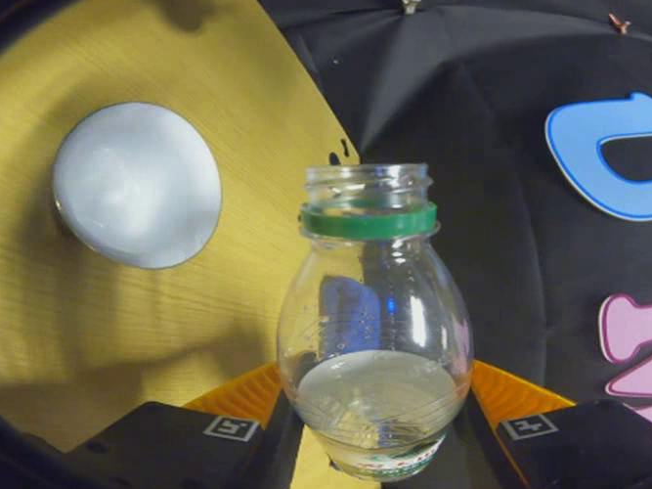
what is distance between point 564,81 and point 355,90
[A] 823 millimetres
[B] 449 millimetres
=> B
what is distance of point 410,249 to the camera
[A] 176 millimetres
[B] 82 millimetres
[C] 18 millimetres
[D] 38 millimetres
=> B
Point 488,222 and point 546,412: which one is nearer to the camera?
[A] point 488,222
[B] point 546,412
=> B
